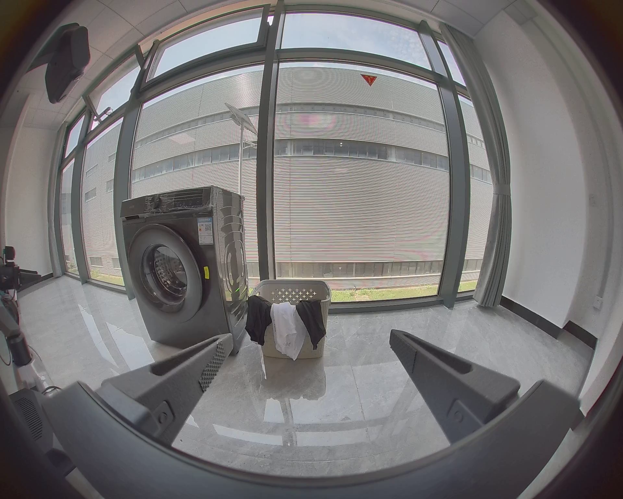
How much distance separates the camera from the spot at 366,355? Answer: About 78.7 centimetres.
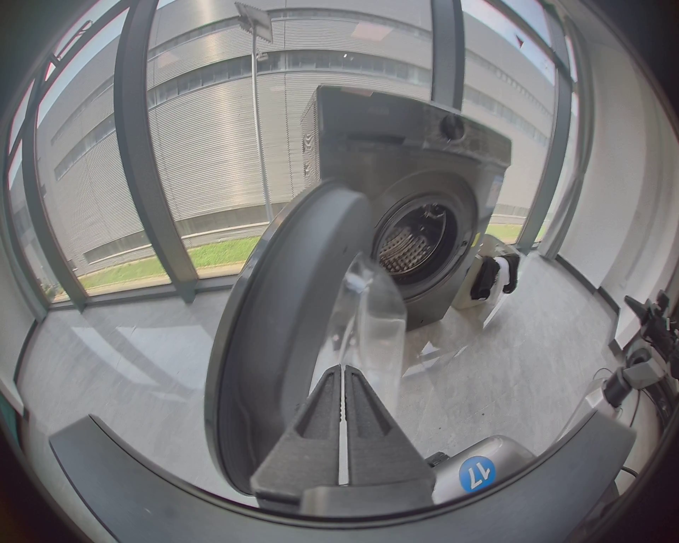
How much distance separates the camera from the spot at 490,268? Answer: About 68.0 centimetres.
